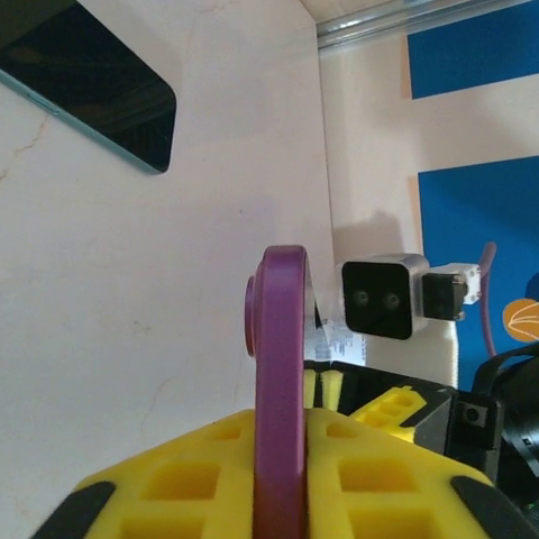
Compared with the jaws, is the phone at x=45, y=47 on the left or the right? Format: JSON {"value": "left"}
How far does the hand need to go straight ahead to be even with the phone at x=45, y=47, in metres? Format: JSON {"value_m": 0.189}
Given the wrist camera frame, should the end effector be moved up or down to point directly at the phone at x=45, y=47? Format: JSON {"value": "up"}
